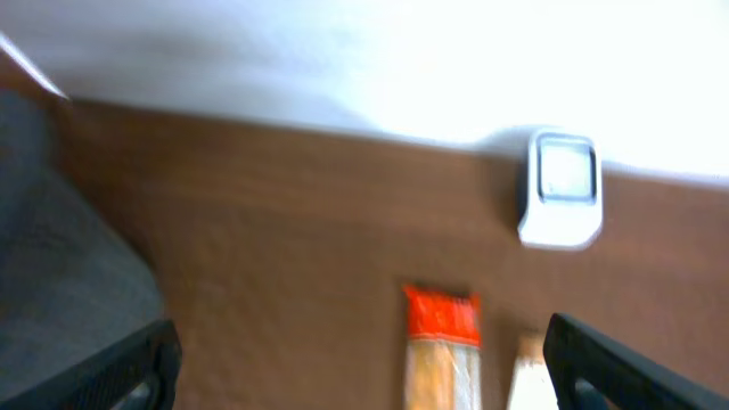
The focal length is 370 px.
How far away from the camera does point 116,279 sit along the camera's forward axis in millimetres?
355

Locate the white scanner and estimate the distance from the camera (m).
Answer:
(560, 187), 0.457 m

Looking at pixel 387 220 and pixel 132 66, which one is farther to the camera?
pixel 132 66

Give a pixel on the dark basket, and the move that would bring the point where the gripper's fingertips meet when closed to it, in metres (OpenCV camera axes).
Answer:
(57,273), offset (-0.230, 0.017, 0.178)

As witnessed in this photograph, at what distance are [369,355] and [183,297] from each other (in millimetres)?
246

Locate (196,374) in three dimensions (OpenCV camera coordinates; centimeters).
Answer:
(-19.7, 19.5, 42.6)

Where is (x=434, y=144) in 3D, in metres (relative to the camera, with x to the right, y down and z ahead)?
(0.106, -0.097, 0.578)

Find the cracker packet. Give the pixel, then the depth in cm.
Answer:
[442,330], 40.5 cm

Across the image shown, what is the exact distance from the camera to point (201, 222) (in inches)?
20.46

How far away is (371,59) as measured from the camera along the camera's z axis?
463 mm

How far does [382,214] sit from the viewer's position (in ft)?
1.711

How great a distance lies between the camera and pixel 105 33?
1.672ft

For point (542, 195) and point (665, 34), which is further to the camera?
point (542, 195)

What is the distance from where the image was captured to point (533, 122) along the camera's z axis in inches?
19.68

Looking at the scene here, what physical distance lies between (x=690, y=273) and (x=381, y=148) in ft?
1.466

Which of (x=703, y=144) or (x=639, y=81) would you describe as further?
(x=703, y=144)

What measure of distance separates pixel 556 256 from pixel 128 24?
64.9 cm

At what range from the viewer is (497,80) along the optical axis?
1.476ft

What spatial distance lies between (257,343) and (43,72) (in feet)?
1.923

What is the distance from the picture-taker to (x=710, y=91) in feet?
1.307

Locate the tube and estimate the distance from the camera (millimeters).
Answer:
[526, 376], 394 millimeters
